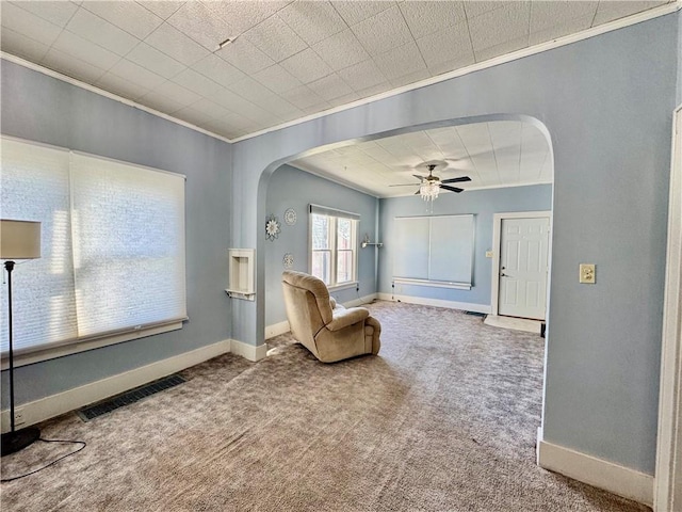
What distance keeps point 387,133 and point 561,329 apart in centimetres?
196

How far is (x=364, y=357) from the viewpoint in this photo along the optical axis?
3539 millimetres

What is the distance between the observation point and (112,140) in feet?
8.29

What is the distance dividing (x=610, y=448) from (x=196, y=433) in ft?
8.80

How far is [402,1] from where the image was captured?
59.7 inches

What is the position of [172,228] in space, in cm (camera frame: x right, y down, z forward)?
(-179, -29, 296)

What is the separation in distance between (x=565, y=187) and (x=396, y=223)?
535cm

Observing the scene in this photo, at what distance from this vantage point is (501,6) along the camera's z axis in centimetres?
154

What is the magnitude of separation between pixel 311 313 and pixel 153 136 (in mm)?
2451

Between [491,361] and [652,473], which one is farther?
[491,361]

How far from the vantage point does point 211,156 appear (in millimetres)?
3350

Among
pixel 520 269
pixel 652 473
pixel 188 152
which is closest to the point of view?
pixel 652 473

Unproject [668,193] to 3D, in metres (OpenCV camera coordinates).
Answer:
(1.74, -0.33, 1.48)

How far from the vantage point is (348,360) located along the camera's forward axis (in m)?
3.46

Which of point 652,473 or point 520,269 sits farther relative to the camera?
point 520,269

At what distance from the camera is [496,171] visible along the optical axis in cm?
473

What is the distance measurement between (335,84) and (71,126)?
2179mm

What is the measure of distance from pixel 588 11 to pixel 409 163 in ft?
9.22

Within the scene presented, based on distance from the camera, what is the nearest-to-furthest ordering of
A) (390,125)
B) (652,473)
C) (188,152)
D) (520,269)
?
(652,473) < (390,125) < (188,152) < (520,269)

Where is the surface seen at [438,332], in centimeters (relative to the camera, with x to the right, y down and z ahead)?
(162, 126, 464)

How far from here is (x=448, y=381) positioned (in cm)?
295

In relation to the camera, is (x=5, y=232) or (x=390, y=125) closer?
(x=5, y=232)

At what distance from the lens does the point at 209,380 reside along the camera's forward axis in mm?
2875
